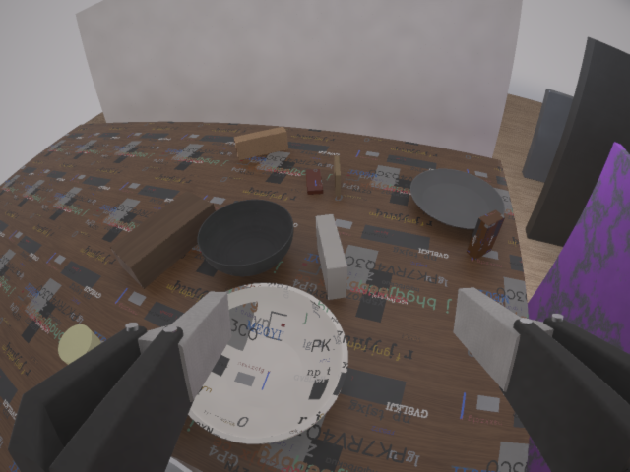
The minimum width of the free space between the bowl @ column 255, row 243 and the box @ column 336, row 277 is 27 mm.
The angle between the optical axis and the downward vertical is 47 deg.
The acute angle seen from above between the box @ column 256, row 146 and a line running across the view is 19 deg.
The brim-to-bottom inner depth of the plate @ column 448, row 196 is 16 mm.
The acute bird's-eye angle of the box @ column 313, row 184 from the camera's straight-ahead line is 1 deg.
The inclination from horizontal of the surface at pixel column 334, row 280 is 90 deg.
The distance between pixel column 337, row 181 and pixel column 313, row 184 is 48 mm.
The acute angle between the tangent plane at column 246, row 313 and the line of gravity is 49 deg.
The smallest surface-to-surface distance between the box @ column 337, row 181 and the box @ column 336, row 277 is 111 mm.
